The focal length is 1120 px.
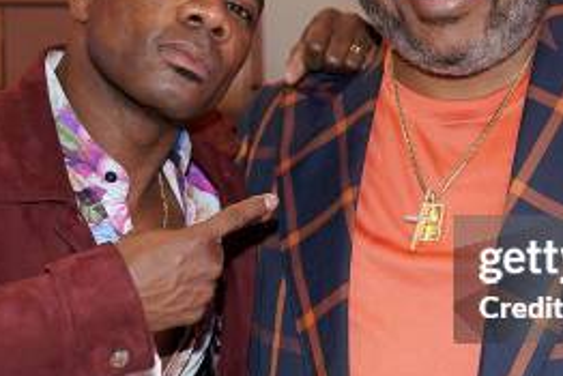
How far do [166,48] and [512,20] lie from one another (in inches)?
17.8

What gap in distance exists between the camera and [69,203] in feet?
4.48

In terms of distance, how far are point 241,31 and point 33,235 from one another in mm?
372

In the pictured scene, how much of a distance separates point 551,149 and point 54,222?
607 mm

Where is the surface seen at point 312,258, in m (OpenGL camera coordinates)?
(0.04, -0.09, -1.49)

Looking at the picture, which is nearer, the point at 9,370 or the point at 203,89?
the point at 9,370

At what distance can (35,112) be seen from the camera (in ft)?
4.69

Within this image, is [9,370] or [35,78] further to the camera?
[35,78]

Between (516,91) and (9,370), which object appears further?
(516,91)

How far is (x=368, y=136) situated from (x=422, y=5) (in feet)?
0.69

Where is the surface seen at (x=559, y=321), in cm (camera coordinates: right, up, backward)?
(32, -15, -130)

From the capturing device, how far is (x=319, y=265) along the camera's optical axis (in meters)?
1.47

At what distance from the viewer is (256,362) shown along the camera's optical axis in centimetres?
155

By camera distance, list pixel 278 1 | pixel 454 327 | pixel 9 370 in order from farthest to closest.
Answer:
pixel 278 1 > pixel 454 327 > pixel 9 370

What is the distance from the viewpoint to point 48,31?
4.89 metres

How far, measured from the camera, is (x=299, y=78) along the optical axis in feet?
5.68

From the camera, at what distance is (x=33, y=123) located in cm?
142

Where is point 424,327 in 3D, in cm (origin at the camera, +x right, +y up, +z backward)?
(18, -17, -139)

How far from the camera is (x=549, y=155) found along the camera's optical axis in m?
1.36

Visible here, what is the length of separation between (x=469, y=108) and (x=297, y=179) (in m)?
0.26

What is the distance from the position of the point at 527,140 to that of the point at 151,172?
20.1 inches

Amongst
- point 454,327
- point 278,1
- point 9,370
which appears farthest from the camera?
point 278,1

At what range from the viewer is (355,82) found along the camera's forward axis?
1648mm
